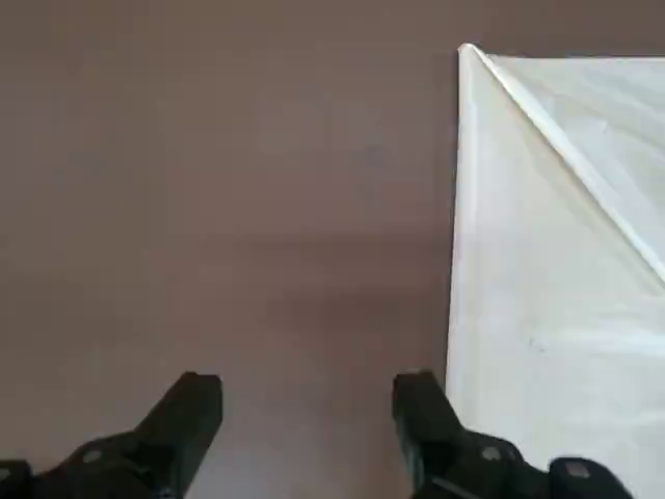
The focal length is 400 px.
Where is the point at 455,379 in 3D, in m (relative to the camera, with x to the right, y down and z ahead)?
(0.176, 0.185, 0.587)

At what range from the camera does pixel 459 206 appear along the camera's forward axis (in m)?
0.541

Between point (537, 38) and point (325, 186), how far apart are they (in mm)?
325

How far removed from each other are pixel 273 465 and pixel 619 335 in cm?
55.0

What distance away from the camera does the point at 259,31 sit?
0.511 metres

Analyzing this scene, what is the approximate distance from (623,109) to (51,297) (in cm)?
83.2

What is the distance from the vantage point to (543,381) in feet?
1.923

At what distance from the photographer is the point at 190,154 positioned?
542mm

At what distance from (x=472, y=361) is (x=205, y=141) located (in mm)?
485

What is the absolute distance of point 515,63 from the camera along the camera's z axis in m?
0.507

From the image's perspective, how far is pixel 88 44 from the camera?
52.1cm

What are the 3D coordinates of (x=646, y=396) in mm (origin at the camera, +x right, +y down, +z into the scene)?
(459, 211, 588)

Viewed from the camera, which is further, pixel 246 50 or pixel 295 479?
pixel 295 479

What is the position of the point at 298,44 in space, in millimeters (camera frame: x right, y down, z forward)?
(-47, -269, 512)

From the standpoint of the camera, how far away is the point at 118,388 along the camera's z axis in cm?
60.9

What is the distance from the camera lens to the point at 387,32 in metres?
0.506

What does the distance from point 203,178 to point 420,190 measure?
0.295 metres

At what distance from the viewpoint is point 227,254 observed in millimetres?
564

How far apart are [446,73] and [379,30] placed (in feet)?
0.329

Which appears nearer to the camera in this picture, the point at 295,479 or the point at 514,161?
the point at 514,161
